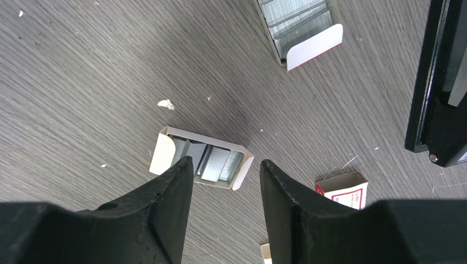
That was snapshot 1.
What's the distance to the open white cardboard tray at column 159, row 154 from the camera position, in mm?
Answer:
Around 148 mm
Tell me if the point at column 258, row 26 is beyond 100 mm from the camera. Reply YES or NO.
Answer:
YES
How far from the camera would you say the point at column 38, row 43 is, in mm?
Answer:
Around 124 mm
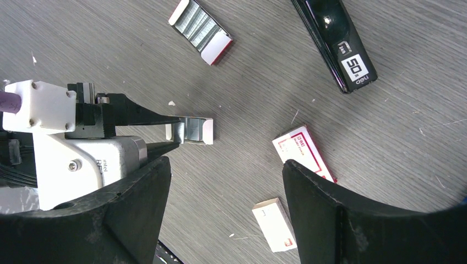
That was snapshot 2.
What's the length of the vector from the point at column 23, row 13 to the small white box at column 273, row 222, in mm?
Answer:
Around 495 mm
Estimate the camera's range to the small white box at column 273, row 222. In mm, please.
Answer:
Around 259 mm
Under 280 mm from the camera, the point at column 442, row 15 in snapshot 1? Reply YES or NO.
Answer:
YES
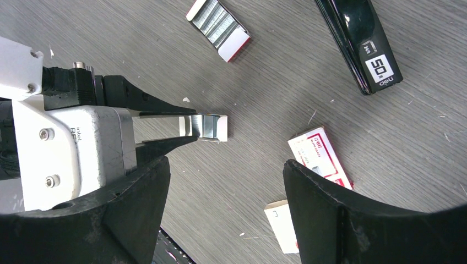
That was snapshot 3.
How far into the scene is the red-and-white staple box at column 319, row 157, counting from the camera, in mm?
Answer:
Around 229 mm
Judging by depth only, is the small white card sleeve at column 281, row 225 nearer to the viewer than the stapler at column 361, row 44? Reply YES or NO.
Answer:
NO
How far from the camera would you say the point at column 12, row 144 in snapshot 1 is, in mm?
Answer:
Around 146 mm
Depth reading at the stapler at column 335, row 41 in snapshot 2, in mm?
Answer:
Around 181 mm
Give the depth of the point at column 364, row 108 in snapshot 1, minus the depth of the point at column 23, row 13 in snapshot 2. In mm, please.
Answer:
-204 mm
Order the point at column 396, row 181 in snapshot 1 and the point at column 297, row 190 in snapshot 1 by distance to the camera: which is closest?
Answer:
The point at column 297, row 190 in snapshot 1
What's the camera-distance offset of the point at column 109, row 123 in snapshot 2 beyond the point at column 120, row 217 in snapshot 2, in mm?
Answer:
Around 31 mm
